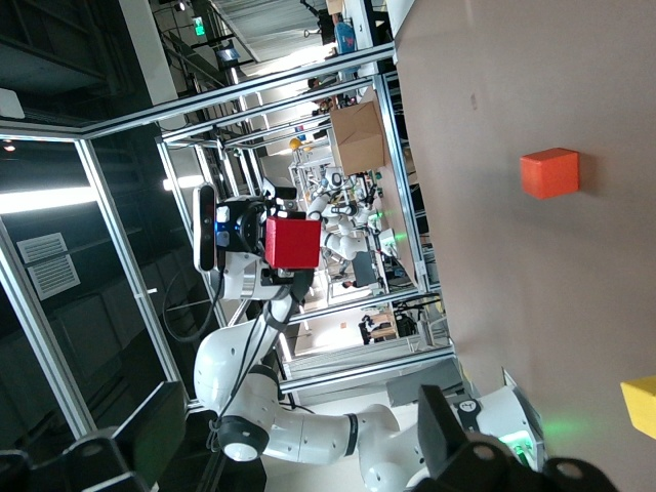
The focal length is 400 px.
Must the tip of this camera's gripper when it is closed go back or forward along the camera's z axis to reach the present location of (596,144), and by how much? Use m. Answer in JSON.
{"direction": "forward", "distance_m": 0.276}

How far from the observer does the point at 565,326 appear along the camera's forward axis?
2.025ft

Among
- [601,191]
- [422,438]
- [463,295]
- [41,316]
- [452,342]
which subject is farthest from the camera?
[452,342]

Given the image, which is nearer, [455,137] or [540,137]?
[540,137]

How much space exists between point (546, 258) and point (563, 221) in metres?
0.094

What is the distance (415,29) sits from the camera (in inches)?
41.12

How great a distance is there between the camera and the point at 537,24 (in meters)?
0.495

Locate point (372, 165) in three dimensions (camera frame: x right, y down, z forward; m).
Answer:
(0.261, -0.512, 2.475)

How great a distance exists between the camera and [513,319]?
846 mm

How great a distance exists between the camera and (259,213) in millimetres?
513

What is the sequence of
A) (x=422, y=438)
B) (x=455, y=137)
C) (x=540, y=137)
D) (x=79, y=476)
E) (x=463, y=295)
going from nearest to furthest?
(x=79, y=476) → (x=422, y=438) → (x=540, y=137) → (x=455, y=137) → (x=463, y=295)

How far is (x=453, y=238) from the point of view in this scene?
118.4 centimetres

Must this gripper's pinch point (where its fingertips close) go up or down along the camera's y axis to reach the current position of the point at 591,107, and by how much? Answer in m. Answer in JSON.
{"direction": "up", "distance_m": 0.215}

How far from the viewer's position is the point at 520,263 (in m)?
0.736

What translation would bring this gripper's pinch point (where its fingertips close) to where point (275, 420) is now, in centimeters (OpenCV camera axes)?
(-9.4, 26.7, 58.2)

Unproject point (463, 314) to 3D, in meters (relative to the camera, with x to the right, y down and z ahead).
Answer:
(0.437, 0.219, 1.301)

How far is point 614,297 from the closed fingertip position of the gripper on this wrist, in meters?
0.472

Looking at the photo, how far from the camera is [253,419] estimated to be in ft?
2.084

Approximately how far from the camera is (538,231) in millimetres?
630

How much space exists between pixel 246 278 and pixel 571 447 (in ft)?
2.133

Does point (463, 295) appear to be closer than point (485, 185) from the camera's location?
No

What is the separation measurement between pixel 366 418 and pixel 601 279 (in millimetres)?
538

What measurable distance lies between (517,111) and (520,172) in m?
0.099

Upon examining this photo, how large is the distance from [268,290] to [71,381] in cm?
87.5

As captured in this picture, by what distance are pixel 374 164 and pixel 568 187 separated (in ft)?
6.638

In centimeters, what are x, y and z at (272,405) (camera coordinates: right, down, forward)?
(-10.0, 27.0, 67.6)

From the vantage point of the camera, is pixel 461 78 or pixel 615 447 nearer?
pixel 615 447
